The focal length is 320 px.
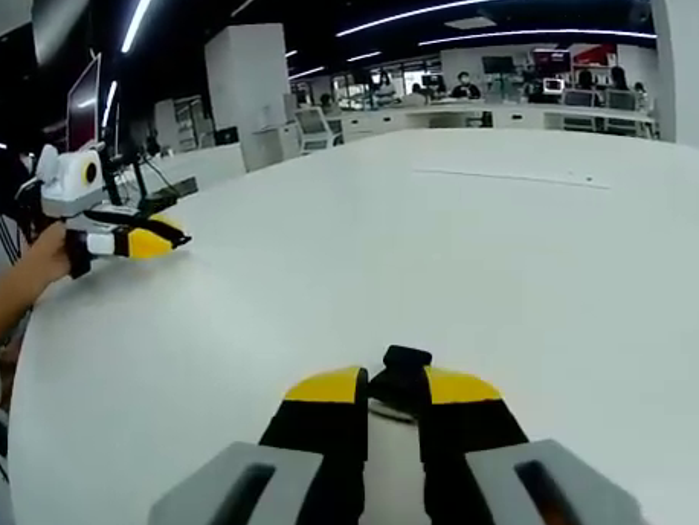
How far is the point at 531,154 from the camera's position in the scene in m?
0.486

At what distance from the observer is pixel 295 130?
3.838m

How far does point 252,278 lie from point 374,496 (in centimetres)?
19.7

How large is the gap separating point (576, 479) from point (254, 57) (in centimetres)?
577.8

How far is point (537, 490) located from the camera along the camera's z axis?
4.6cm

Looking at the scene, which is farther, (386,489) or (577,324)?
(577,324)

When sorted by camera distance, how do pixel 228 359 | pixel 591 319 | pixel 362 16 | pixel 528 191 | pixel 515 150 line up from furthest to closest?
pixel 362 16
pixel 515 150
pixel 528 191
pixel 228 359
pixel 591 319

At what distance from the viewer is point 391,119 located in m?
2.842

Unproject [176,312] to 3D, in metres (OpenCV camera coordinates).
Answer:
(-0.137, 0.041, 0.225)

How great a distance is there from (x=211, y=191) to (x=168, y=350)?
0.534 m

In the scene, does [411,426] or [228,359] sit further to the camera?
[228,359]

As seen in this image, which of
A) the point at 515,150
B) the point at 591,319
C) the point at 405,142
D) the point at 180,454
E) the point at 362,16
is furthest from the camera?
the point at 362,16

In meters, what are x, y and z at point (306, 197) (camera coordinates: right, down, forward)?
(-0.062, -0.090, 0.443)

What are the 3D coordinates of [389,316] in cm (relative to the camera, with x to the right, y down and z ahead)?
(2.3, 3.1, 18.2)

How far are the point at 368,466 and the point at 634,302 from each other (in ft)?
0.553

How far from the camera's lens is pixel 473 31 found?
4.262 meters

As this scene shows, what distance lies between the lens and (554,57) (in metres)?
3.708

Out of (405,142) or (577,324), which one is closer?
(577,324)

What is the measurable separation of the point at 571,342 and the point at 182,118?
6223mm

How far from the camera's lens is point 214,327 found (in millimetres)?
201

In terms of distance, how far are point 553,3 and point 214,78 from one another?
5817 mm

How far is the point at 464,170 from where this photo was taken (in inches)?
17.51

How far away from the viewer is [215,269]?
0.283 metres
